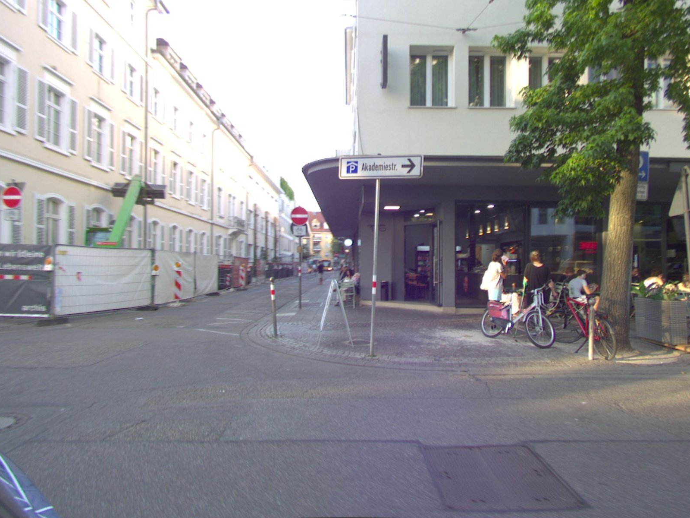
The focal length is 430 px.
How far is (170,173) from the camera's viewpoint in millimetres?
27157

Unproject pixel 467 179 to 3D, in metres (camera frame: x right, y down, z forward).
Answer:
(3.18, -2.00, 11.13)

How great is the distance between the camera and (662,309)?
765 cm

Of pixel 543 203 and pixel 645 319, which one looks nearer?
pixel 645 319

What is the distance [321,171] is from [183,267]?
28.7 feet

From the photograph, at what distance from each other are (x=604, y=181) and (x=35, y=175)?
57.5 feet

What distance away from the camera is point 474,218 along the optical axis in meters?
15.6

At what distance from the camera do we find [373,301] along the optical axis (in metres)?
13.5

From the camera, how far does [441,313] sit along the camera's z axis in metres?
11.6

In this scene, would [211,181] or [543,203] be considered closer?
[543,203]

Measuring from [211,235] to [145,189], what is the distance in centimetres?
1587

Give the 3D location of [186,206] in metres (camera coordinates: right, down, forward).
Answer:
(-10.89, -3.45, 29.61)

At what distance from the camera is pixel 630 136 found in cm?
657

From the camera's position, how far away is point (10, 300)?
1096cm

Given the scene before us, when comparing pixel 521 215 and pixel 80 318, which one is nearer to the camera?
pixel 80 318

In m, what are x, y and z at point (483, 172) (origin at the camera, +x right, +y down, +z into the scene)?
(3.29, -2.01, 10.19)

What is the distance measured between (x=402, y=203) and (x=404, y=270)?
7.68 ft

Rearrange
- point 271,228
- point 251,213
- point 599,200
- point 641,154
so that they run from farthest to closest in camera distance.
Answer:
point 271,228 → point 251,213 → point 599,200 → point 641,154

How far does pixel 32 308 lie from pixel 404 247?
10.2 meters

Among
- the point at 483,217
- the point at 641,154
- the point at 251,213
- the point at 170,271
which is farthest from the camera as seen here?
the point at 251,213

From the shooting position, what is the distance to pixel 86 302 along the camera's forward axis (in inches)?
466

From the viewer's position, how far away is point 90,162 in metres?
18.7

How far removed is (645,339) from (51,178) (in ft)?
62.7
